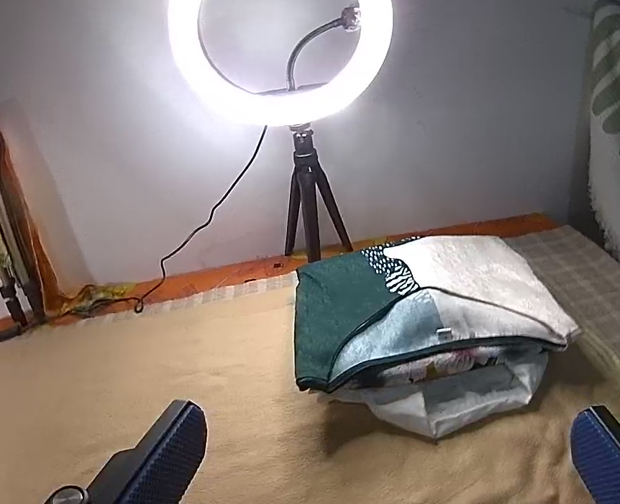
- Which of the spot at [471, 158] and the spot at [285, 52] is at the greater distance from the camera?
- The spot at [471, 158].
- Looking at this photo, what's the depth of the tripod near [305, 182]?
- 23.8 in.
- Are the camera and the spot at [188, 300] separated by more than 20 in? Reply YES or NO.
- YES.
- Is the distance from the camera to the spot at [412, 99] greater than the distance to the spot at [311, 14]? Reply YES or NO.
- YES.
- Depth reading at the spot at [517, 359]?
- 16.0 in.
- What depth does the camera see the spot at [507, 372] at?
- 15.9 in.
